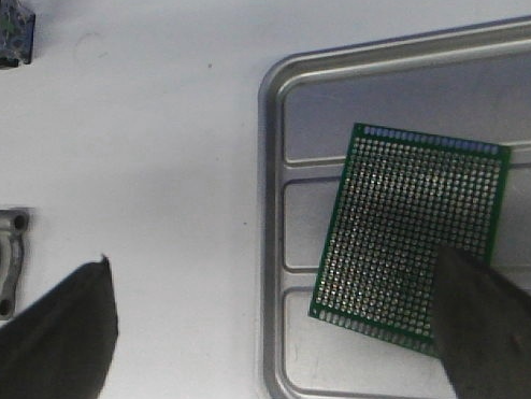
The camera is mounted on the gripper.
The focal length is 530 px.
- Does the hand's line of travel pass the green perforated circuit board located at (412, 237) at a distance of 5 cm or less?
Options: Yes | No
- No
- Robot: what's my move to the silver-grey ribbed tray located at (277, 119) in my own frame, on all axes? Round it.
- Right 0 cm; up 0 cm; forward 13 cm
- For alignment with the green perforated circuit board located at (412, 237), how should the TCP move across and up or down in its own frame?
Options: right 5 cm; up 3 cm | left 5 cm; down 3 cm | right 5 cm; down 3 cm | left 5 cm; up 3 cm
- right 5 cm; down 3 cm
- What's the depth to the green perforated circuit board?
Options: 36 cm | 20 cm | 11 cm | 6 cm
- 20 cm
